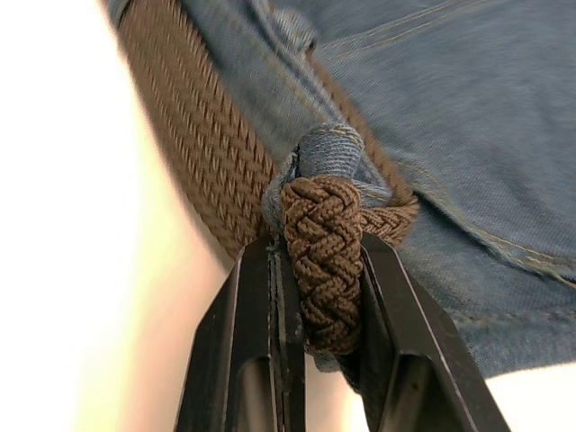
If I'm looking through this camera, how far away is point x=142, y=386? (Unit: m)
0.11 metres.
If I'm looking through this camera, how far away is point x=220, y=247? (Unit: m)
0.12 metres.
If I'm looking through this camera, how far away is point x=133, y=122? (Unit: m)
0.14 metres.
If I'm looking through this camera, how far away is point x=218, y=15? (Unit: m)
0.15 metres.
If I'm looking through this camera, how far away is point x=476, y=220? (Unit: m)
0.13 metres.
If I'm looking through this camera, how far away is point x=321, y=220? (Unit: m)
0.07 metres.
Depth estimate for point x=557, y=251, please. (Unit: m)
0.13 metres.
